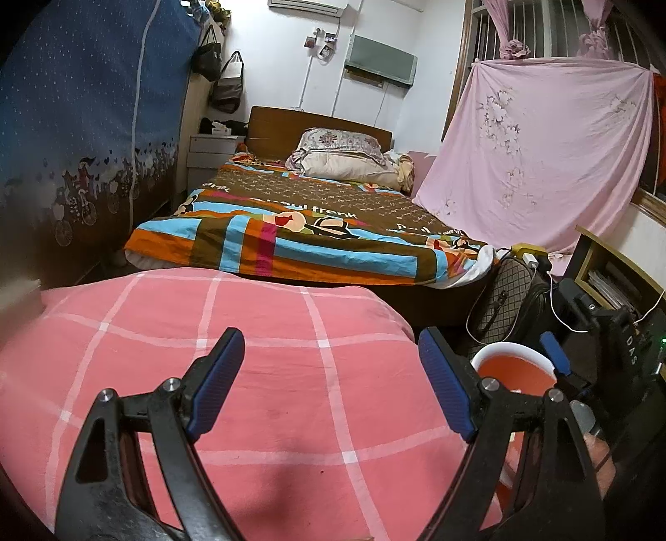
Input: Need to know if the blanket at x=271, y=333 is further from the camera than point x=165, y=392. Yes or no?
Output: yes
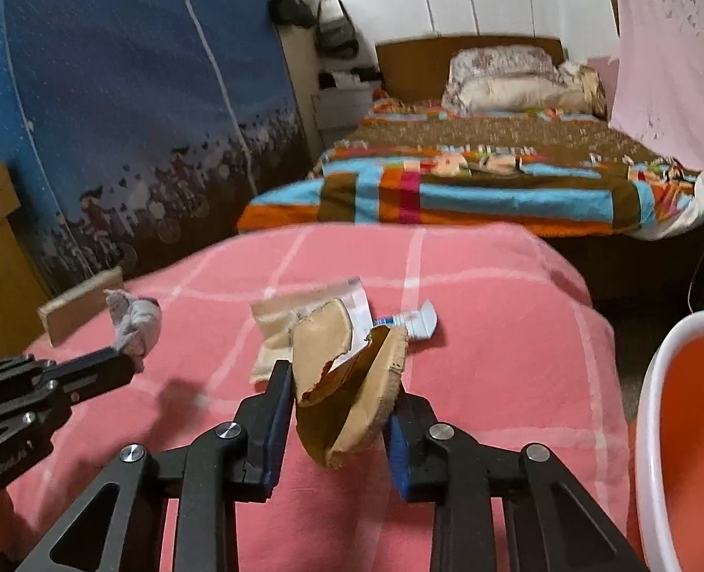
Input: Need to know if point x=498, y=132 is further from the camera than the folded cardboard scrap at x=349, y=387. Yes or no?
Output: yes
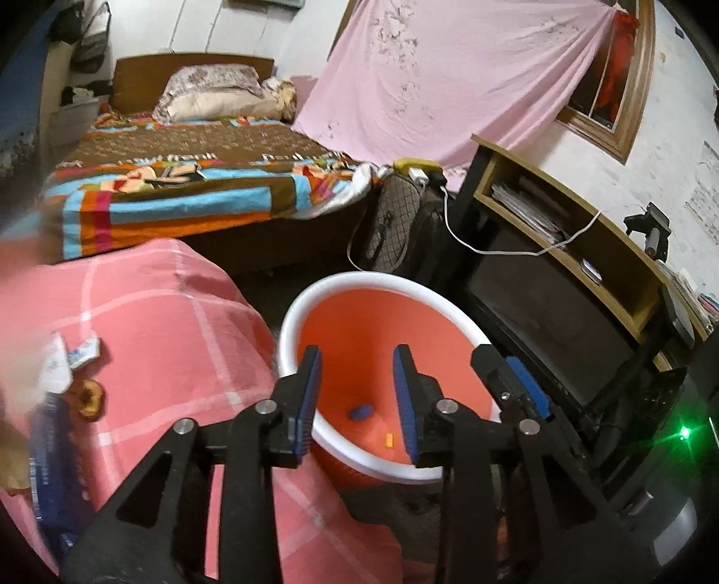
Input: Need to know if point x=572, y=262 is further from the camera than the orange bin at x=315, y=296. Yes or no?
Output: yes
